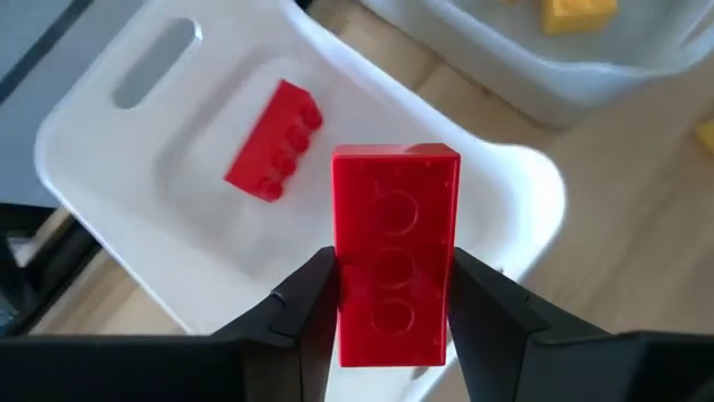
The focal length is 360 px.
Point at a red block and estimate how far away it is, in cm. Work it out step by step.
Pixel: (395, 180)
Edges: (337, 255), (452, 255)
Size in the image = 452 - 337 = 115 px
Actual size ~ 3.0 cm
Distance from the camera = focal length * actual size / size in the image = 360 * 3.0 / 115 = 9.4 cm
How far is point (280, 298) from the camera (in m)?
0.072
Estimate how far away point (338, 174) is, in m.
0.089
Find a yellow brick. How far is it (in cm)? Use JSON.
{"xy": [571, 16], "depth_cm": 19.9}
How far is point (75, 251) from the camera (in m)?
0.225
